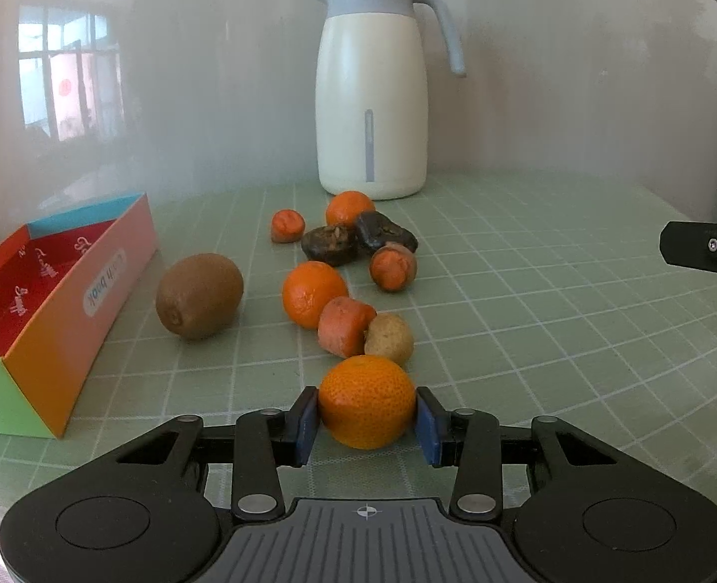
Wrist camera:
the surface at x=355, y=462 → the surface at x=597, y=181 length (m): 0.595
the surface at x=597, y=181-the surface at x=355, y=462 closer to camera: surface at x=355, y=462
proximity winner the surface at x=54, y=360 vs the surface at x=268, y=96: surface at x=54, y=360
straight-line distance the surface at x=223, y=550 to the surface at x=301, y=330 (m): 0.174
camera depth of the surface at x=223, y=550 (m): 0.047
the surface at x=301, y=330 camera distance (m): 0.220
